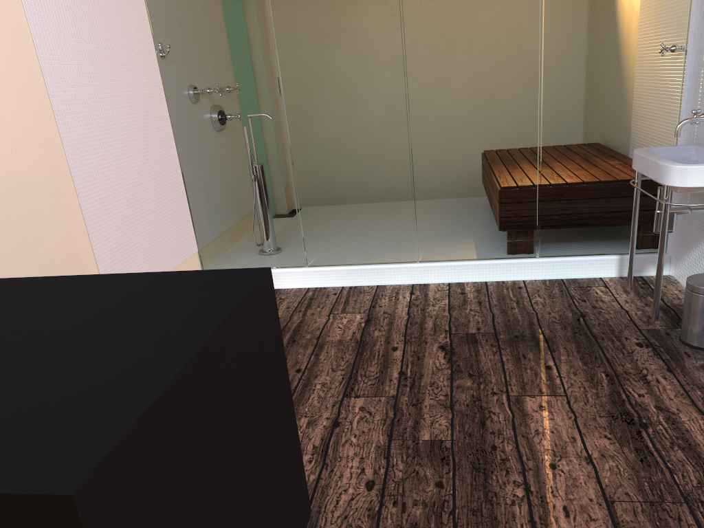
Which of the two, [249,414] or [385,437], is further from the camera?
[385,437]

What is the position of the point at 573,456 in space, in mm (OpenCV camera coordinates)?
(708, 538, 1952)

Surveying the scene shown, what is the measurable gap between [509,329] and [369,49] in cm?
163

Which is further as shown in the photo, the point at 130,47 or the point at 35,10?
the point at 130,47

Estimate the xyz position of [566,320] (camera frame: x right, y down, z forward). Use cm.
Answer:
(104, 16, 294)

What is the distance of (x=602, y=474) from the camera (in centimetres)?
186

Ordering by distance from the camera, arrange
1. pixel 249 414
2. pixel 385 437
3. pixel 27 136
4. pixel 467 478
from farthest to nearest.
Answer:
pixel 27 136
pixel 385 437
pixel 467 478
pixel 249 414

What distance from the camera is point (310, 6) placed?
3.19m

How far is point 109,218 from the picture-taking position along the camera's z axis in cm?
282

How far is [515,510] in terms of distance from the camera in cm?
175

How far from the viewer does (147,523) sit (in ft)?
2.86

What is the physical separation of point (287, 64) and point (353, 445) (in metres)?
2.15

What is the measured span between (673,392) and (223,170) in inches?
101

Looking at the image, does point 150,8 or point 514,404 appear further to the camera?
point 150,8

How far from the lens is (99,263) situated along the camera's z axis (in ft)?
8.91

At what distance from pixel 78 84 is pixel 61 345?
6.31 feet

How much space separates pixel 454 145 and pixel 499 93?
1.14 feet

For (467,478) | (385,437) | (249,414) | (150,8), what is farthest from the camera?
(150,8)

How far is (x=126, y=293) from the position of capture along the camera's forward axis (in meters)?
1.39

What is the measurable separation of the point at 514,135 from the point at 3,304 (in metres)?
2.65

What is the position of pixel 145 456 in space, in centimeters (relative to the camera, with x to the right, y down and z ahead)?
(-29, 24, 87)

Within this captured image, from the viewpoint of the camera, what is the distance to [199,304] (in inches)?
50.2

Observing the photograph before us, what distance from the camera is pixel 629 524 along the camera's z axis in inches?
65.3
